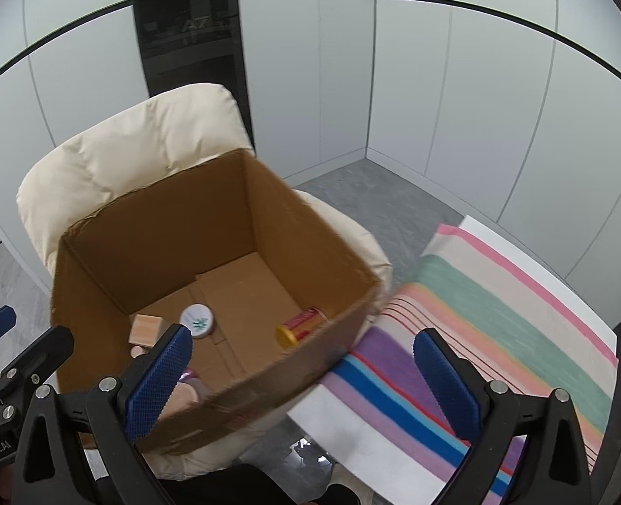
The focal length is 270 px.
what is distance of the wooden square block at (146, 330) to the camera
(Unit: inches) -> 13.4 in, roughly.
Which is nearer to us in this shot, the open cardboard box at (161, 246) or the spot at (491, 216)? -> Closer: the open cardboard box at (161, 246)
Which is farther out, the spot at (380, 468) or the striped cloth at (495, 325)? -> The striped cloth at (495, 325) sits farther back.
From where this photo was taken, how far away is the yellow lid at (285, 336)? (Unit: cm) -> It's about 34.8 cm away.
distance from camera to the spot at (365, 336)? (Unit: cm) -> Its depth is about 36.0 cm.
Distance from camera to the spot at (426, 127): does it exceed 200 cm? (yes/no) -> No.
